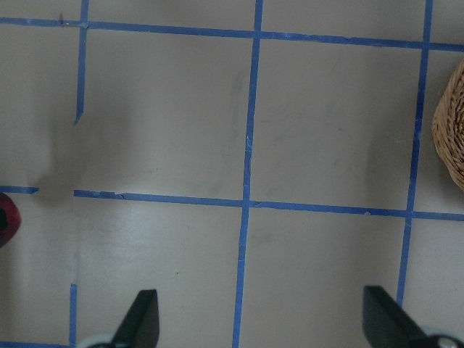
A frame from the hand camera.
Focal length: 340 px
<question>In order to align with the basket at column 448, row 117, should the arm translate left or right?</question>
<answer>right</answer>
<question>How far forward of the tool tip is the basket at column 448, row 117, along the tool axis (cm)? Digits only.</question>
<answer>25.6</answer>
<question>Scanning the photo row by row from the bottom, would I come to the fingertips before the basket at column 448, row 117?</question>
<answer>yes</answer>
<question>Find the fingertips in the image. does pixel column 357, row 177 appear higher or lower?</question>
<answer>higher</answer>
